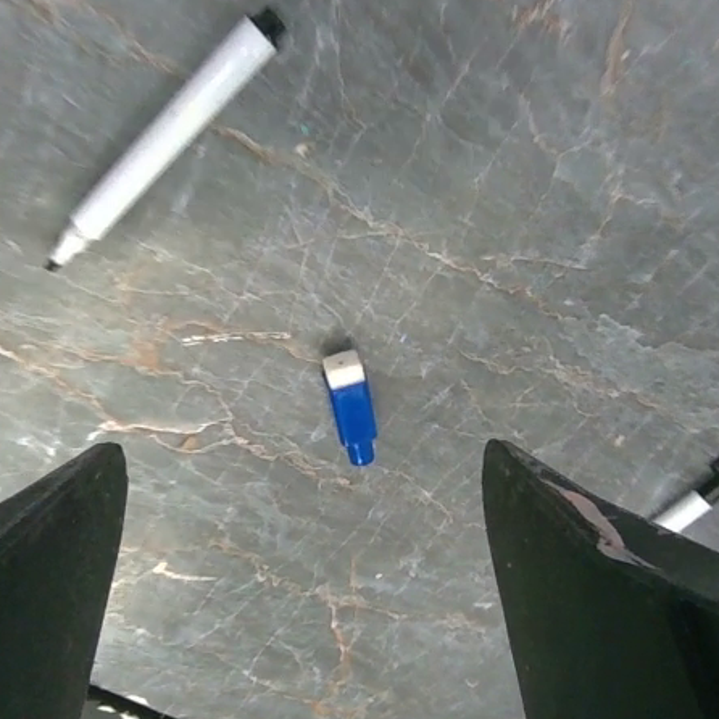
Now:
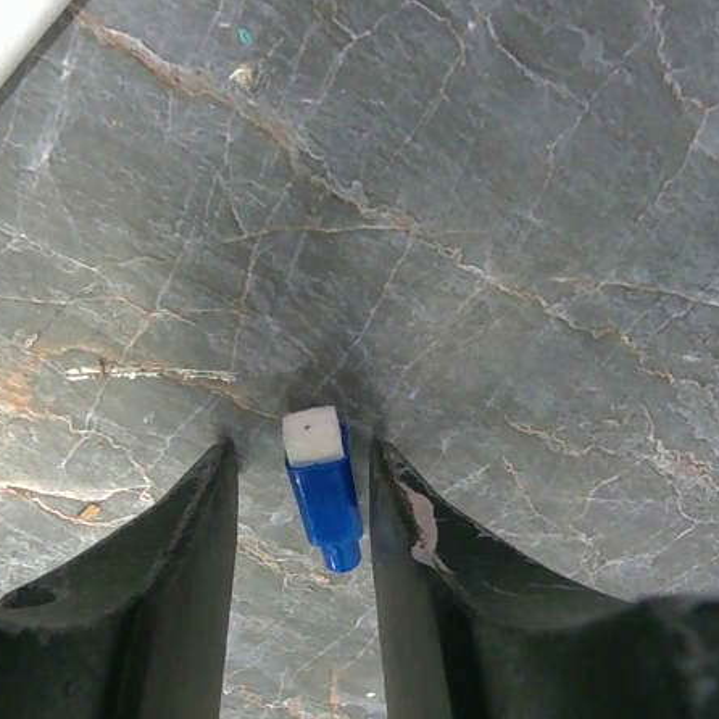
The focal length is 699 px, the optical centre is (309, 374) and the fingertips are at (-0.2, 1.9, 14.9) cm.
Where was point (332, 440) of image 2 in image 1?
[357, 371]
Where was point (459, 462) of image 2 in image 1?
[433, 384]
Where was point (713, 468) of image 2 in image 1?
[592, 376]
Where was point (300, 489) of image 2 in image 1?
[338, 406]
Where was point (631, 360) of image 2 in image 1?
[533, 306]
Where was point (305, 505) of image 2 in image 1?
[341, 418]
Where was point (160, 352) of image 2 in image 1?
[244, 322]
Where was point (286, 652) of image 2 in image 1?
[318, 544]
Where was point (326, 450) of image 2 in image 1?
[354, 378]
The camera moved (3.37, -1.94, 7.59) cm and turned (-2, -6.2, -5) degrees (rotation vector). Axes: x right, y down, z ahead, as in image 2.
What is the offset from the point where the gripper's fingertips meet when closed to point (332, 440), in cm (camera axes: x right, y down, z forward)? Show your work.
In image 1: (357, 371)
Lens distortion: small
Without the rotation = (357, 371) rotated by (2, 6.2, 5) degrees = (435, 354)
Parallax in x = 435 − 332 = 103 px
Pixels from centre = 435 − 309 = 126 px
Depth = (focal length × move right − pixels from centre × move ahead) / parallax = (699 × 3.37 − 126 × 7.59) / 103 = (2355.63 − 956.34) / 103 = 1399.29 / 103 = 13.6 cm
Right of the camera = (x − centre x) × depth / focal length = (332 − 309) × 13.6 / 699 = 0.4 cm
Down from the camera = (y − centre y) × depth / focal length = (440 − 374) × 13.6 / 699 = 1.3 cm
Offset = (right, down, depth) − fingertips = (0.4, 1.3, 13.6) − (-0.2, 1.9, 14.9) = (0.6, -0.6, -1.3) cm
Between the fingers? maybe
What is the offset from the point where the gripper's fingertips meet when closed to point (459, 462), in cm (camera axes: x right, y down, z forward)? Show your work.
In image 1: (433, 384)
Lens distortion: small
Without the rotation = (433, 384) rotated by (2, 6.2, 5) degrees = (512, 374)
Parallax in y = 374 − 462 = -88 px
Pixels from centre = 374 − 374 = 0 px
Depth = (focal length × move down − pixels from centre × move ahead) / parallax = (699 × (-1.94) − 0 × 7.59) / (-88) = (-1356.06 − 0) / (-88) = -1356.06 / (-88) = 15.4 cm
Right of the camera = (x − centre x) × depth / focal length = (459 − 309) × 15.4 / 699 = 3.3 cm
Down from the camera = (y − centre y) × depth / focal length = (462 − 374) × 15.4 / 699 = 1.9 cm
Offset = (right, down, depth) − fingertips = (3.3, 1.9, 15.4) − (-0.2, 1.9, 14.9) = (3.5, 0.0, 0.5) cm
Between the fingers? maybe
